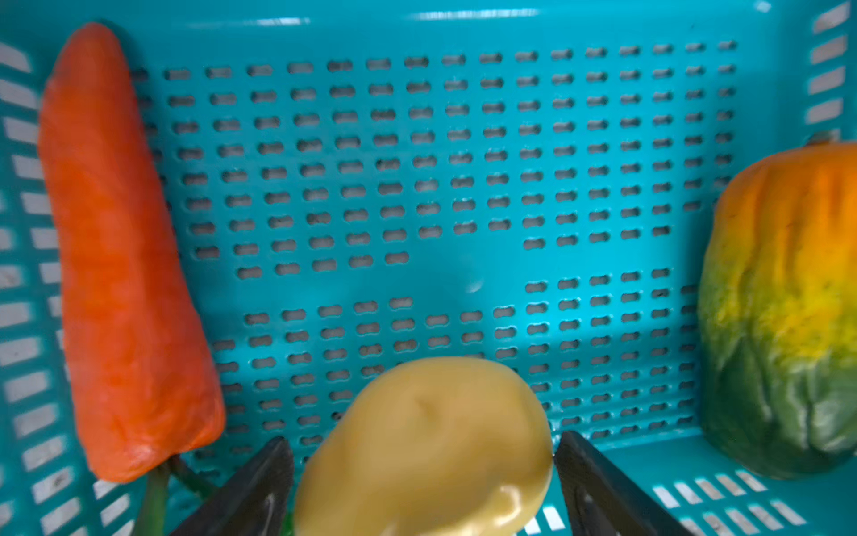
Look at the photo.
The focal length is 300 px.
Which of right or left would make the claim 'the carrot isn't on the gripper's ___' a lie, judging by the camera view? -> left
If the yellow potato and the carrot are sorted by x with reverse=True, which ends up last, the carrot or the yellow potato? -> the carrot
